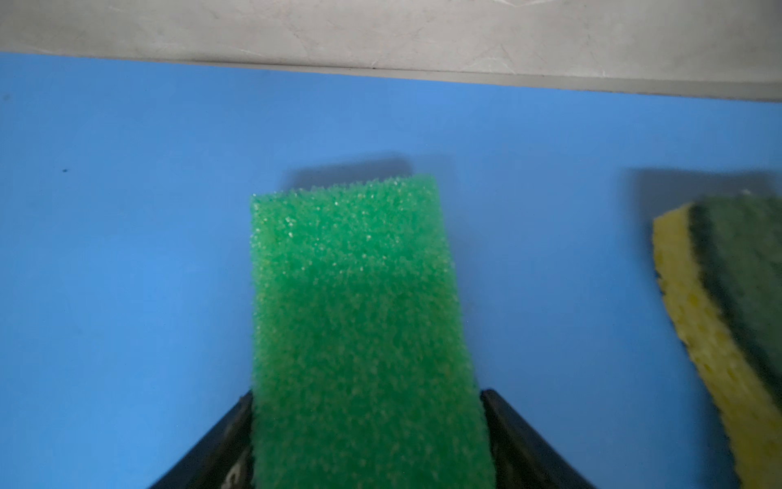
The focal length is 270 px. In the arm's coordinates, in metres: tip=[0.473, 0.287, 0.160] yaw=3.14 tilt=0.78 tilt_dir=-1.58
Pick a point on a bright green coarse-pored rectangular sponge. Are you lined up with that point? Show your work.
Bright green coarse-pored rectangular sponge: at (359, 317)
Where the gripper would land if it went straight down: (370, 401)
Gap right in the image ≈ -0.004 m
Gap up in the image ≈ 0.025 m
Image right, in the arm's axes = (cos(yaw), sin(yaw)) = (cos(3.14), sin(3.14)) = (-1.000, 0.002)
Image up, in the arm's axes = (-sin(yaw), cos(yaw)) = (-0.002, -1.000)
Move = gap right × image right + gap up × image up = -0.004 × (-1.000, 0.002) + 0.025 × (-0.002, -1.000) = (0.004, -0.025) m
Target = tip + move = (0.473, 0.287) + (0.004, -0.025) = (0.477, 0.262) m
Length of the move = √(0.004² + (-0.025)²) = 0.025 m
Lined up (within 0.02 m)? 0.025 ≥ 0.02, so no
